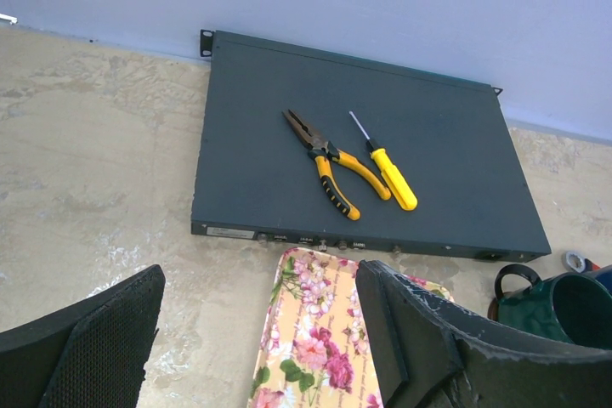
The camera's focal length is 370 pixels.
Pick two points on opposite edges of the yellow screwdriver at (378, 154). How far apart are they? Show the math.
Actual size ≈ 14.9 cm
Edges: (351, 111), (413, 209)
Apparent size = √((413 - 351)² + (209 - 111)²) = 116 px
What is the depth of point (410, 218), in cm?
42.5
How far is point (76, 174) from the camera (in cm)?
40.5
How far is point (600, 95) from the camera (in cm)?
60.3
